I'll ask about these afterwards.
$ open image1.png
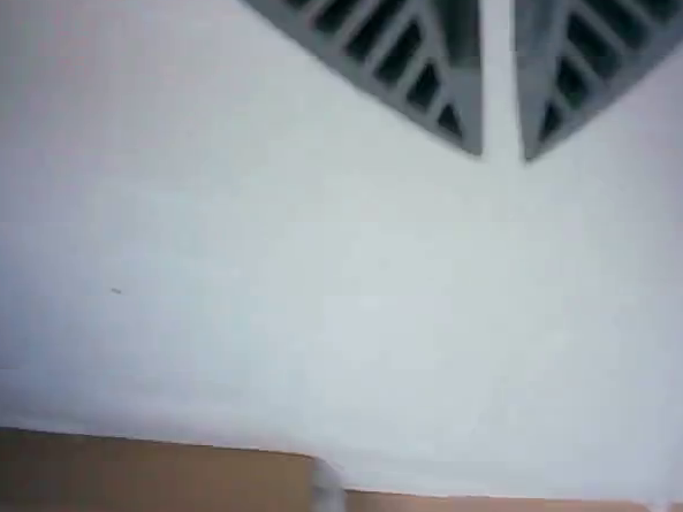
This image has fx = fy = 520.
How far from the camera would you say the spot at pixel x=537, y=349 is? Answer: 228 millimeters
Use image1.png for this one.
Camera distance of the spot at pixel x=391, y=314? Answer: 221 millimeters
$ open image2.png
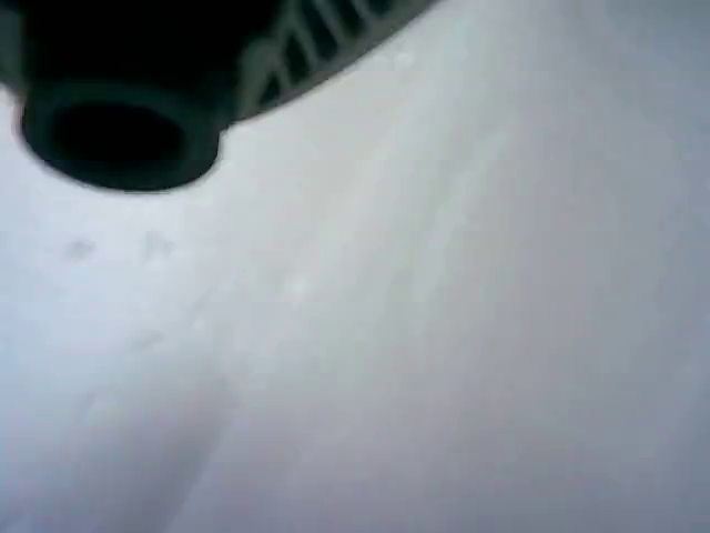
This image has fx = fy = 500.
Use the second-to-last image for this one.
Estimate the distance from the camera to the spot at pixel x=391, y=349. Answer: 229 millimeters
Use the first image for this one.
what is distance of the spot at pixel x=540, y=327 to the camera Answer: 223 millimeters
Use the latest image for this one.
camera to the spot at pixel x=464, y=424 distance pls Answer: 220 millimeters
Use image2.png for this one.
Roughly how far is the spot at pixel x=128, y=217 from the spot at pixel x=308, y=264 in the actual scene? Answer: 73 millimeters
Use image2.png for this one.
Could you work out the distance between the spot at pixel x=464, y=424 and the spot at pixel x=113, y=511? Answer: 160 millimeters
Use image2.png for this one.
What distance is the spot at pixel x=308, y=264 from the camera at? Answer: 204 millimeters
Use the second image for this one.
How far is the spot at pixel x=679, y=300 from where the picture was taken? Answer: 211 millimeters
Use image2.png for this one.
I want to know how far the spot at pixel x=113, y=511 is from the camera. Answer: 222 millimeters
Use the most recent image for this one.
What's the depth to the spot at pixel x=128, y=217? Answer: 199 millimeters
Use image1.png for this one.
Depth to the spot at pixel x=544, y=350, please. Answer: 228 millimeters
